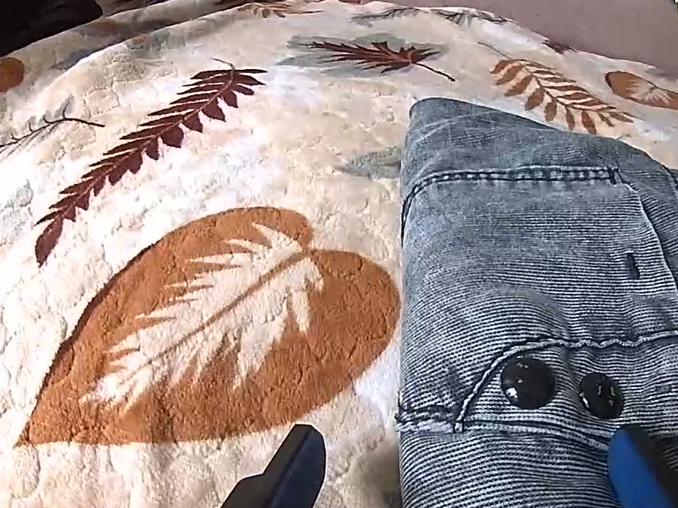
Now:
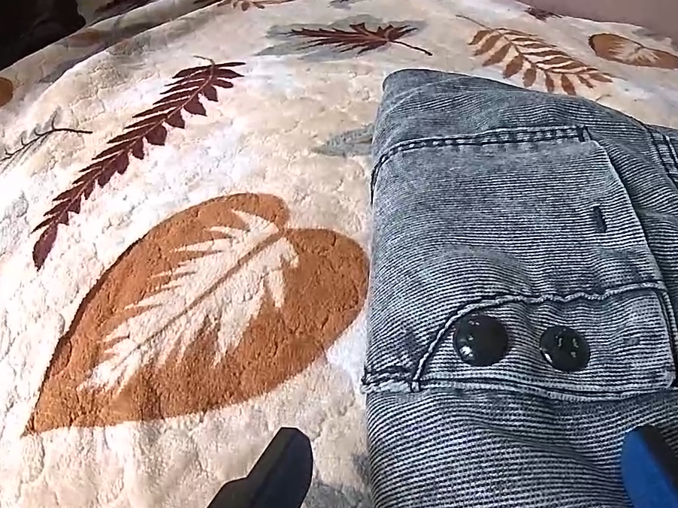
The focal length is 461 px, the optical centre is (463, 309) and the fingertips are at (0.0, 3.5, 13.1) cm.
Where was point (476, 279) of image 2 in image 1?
[519, 320]
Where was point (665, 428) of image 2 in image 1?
out of view
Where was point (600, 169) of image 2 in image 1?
[633, 214]
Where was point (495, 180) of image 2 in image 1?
[532, 218]
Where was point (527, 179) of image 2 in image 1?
[563, 219]
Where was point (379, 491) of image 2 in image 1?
out of view
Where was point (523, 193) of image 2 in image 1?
[560, 233]
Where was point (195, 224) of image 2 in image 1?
[212, 234]
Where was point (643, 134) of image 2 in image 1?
[666, 178]
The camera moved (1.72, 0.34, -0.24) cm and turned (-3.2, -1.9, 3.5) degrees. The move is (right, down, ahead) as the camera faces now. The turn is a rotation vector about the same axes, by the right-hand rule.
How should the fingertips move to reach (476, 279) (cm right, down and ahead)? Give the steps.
Match in image 1: (519, 320)
Lens distortion: small
With the camera's turn undone = (519, 320) rotated by (3.2, 1.9, -3.5) degrees = (534, 290)
Parallax in x = 534 − 476 = 58 px
Pixels from centre = 534 − 463 = 71 px
Depth = (focal length × move right − pixels from centre × move ahead) / parallax = (461 × 1.72 − 71 × (-0.24)) / 58 = (792.92 − (-17.04)) / 58 = 809.96 / 58 = 14.0 cm
Right of the camera = (x − centre x) × depth / focal length = (476 − 463) × 14.0 / 461 = 0.4 cm
Down from the camera = (y − centre y) × depth / focal length = (279 − 309) × 14.0 / 461 = -0.9 cm
From the fingertips = (right, down, depth) − fingertips = (0.4, -0.9, 14.0) − (0.0, 3.5, 13.1) = (0.4, -4.4, 0.9) cm
Would the fingertips close on that exact spot? no
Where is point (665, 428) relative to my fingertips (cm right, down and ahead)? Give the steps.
Match in image 1: out of view, so can't triangulate
Depth ≈ 11.8 cm
Right of the camera ≈ 5.7 cm
Down from the camera ≈ 3.3 cm
From the fingertips = (right, down, depth) − fingertips = (5.7, 3.3, 11.8) − (0.0, 3.5, 13.1) = (5.7, -0.2, -1.3) cm
Would the fingertips close on that exact spot? no
